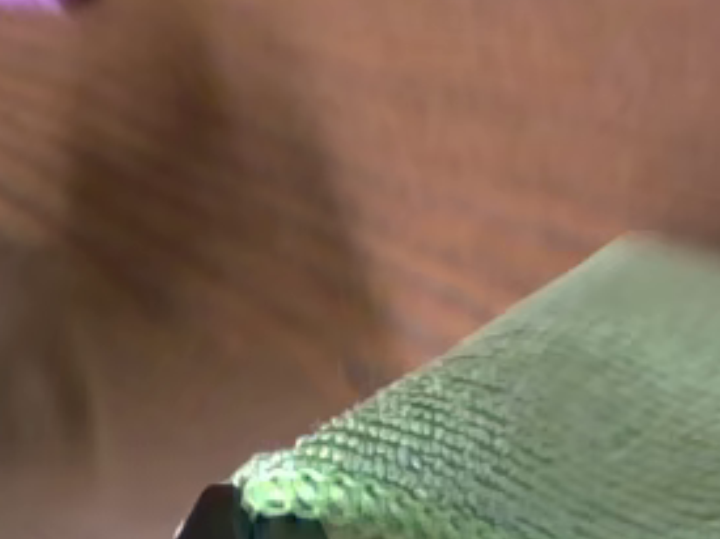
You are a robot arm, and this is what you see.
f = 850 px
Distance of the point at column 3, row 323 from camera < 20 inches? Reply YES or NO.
YES.
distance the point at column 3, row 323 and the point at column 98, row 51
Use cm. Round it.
11
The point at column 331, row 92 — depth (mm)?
278
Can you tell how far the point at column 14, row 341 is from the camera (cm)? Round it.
30
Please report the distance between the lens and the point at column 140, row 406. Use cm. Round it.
27
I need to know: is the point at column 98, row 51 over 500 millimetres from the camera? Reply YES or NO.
NO.
